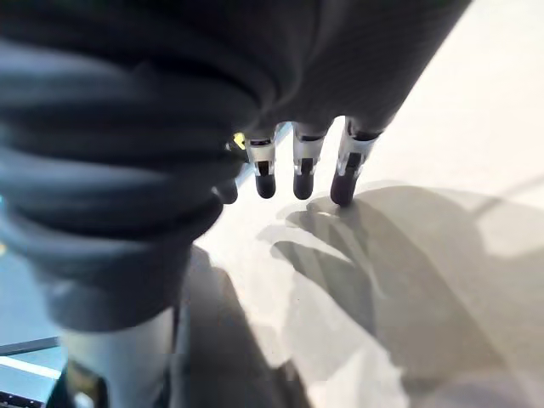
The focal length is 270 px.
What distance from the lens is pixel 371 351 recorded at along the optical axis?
0.11m

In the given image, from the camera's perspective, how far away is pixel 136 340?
0.08m

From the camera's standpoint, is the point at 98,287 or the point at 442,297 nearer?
the point at 98,287

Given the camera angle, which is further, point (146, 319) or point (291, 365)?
point (291, 365)

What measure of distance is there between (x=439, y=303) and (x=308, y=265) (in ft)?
0.21

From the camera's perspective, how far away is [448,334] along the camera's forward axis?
102 millimetres

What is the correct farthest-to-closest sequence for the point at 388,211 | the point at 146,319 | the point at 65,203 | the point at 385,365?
the point at 388,211 → the point at 385,365 → the point at 146,319 → the point at 65,203

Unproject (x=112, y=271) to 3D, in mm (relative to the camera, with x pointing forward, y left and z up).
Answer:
(67, 36, -13)

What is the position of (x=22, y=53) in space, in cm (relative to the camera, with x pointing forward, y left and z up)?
(4.3, 3.8, 2.7)

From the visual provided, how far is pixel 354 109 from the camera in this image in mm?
87

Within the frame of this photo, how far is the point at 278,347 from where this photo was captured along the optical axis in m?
0.13

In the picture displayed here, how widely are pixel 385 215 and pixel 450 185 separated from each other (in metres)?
0.03

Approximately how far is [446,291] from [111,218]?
4.88 inches

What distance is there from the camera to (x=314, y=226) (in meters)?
0.17

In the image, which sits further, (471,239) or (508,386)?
(471,239)

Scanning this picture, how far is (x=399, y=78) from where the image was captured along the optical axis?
7.6 centimetres

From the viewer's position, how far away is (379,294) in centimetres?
12.5

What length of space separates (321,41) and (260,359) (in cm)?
12.5

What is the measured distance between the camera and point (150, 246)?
0.07 metres

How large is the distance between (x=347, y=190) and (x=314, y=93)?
3.31 inches

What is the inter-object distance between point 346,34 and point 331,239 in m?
0.11

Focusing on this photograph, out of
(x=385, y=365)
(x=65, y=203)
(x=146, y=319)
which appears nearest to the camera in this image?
(x=65, y=203)

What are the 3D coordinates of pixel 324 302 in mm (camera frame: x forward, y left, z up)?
(137, -34, -43)
